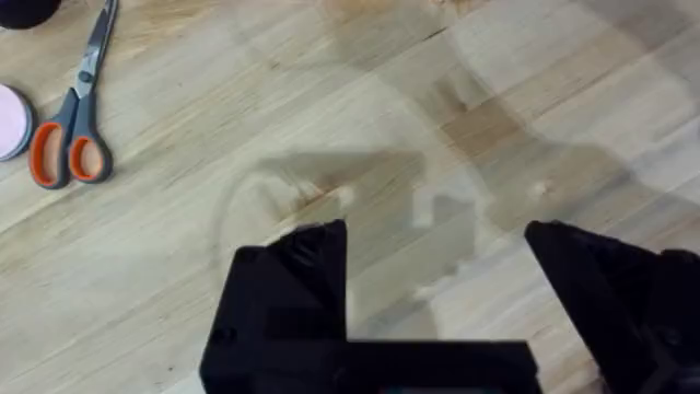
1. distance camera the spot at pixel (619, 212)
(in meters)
~0.441 m
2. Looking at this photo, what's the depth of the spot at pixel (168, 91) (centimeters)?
~42.1 cm
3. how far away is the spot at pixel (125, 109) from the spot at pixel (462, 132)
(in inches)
~14.2 in
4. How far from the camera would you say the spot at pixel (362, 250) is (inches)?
~16.9 in
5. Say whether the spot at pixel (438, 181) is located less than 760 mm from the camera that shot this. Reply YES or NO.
YES
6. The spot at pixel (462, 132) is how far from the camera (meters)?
~0.434 m
